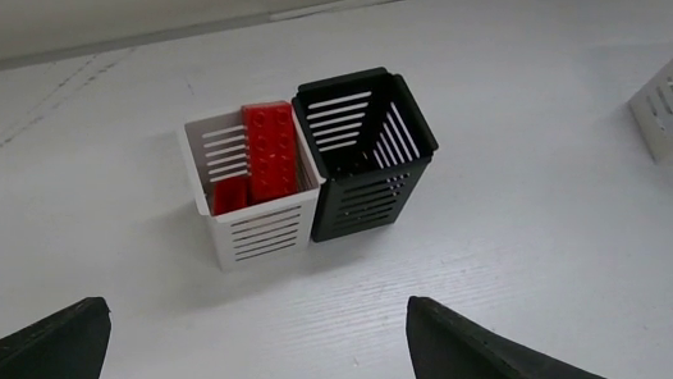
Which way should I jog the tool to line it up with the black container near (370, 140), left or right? right
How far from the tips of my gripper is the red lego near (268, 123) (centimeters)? 21.6
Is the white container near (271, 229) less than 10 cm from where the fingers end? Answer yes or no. No.
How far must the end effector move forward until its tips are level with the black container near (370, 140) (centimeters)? 26.9
